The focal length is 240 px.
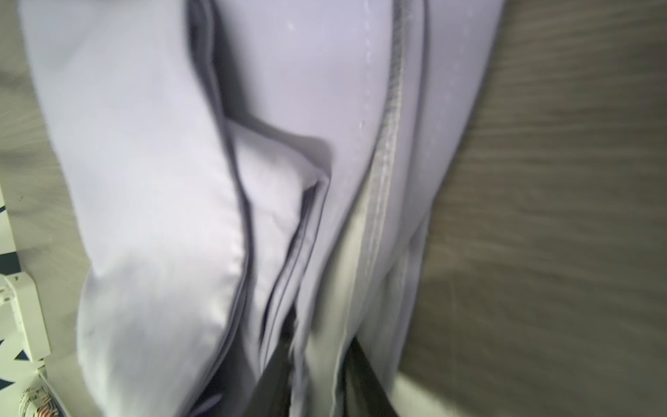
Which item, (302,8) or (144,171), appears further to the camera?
(144,171)

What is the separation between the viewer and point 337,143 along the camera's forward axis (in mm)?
77

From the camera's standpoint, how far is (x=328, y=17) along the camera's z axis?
68mm

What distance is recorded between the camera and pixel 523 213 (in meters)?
0.069

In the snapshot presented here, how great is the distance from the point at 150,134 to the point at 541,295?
13.6 centimetres

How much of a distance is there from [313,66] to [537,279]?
0.086 m

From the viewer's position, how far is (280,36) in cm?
7.2

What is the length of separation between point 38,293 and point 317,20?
64.8 centimetres

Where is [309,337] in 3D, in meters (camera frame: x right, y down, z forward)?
(-0.010, 0.049, 0.096)

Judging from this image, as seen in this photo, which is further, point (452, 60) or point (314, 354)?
point (314, 354)

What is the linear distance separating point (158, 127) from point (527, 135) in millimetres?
115

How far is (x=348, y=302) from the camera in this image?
8.9 cm

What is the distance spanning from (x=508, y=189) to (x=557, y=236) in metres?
0.016

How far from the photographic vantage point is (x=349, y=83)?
7.1 centimetres

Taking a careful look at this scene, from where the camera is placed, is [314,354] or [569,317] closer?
[569,317]

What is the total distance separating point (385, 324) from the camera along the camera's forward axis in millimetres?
91

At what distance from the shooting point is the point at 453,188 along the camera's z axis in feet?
0.249

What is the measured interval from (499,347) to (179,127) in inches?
4.86

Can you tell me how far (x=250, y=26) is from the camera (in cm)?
7.3

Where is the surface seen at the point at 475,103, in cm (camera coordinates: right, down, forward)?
(3.9, -2.7, 6.9)

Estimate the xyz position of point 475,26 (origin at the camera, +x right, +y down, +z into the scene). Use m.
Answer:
(0.037, -0.045, 0.065)
